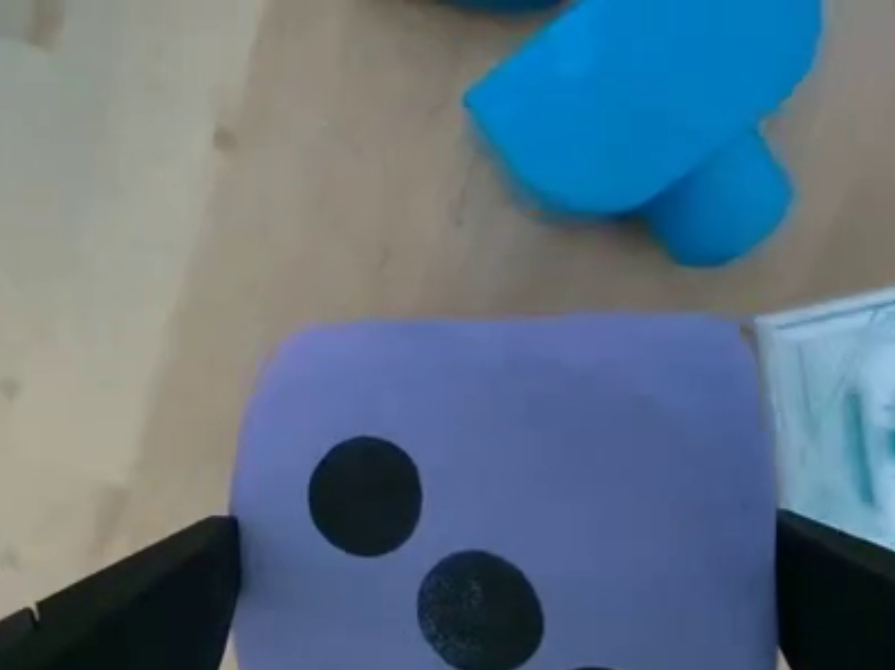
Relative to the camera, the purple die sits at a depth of 3.9 inches.
